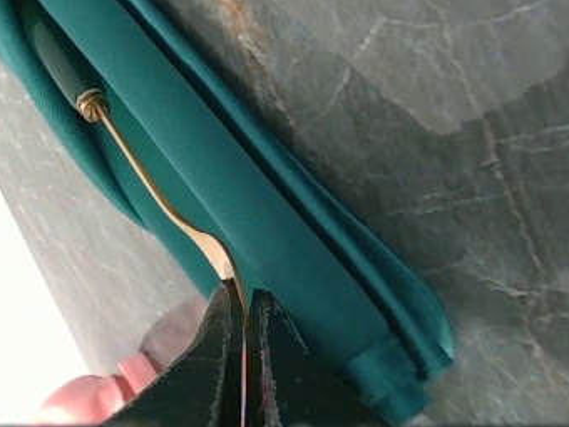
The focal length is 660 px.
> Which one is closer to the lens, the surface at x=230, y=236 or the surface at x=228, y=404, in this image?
the surface at x=228, y=404
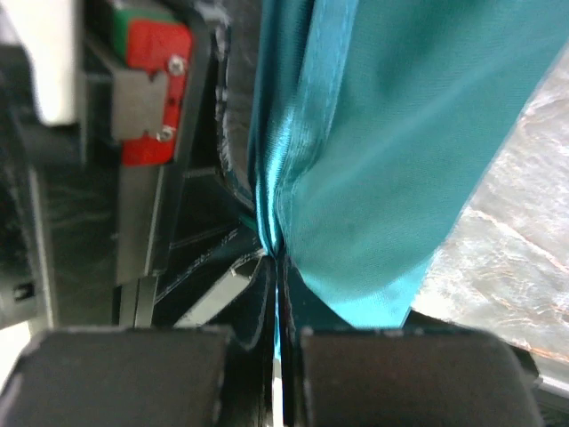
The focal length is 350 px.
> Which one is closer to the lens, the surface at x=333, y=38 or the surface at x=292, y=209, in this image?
the surface at x=333, y=38
